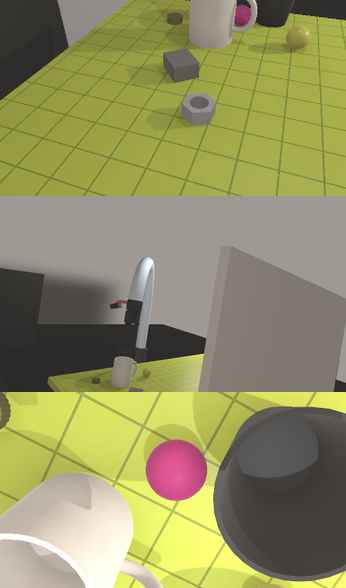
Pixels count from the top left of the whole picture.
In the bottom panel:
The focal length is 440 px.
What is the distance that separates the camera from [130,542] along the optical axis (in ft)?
1.031

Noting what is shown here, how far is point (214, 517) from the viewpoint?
1.034 feet

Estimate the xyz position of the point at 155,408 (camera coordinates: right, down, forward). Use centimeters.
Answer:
(-1.1, -5.4, 29.4)

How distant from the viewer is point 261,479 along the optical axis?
29.9 cm

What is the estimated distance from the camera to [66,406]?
0.981ft

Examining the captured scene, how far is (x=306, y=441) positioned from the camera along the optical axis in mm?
287

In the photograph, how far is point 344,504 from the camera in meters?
0.242

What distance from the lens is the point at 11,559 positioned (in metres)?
0.302

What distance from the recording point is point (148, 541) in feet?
1.068

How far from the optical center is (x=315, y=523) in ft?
0.825
